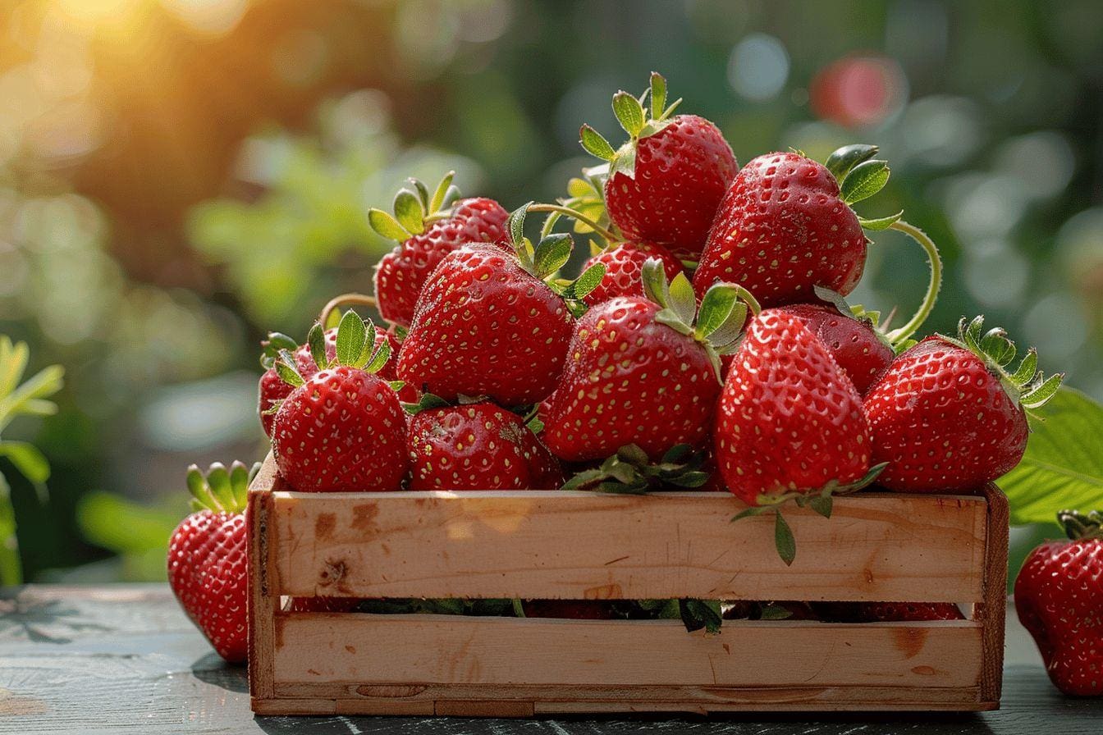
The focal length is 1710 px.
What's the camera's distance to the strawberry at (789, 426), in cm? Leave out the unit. 38.6
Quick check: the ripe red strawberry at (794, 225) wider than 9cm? No.
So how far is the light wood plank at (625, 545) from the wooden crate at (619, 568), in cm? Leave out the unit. 0.6
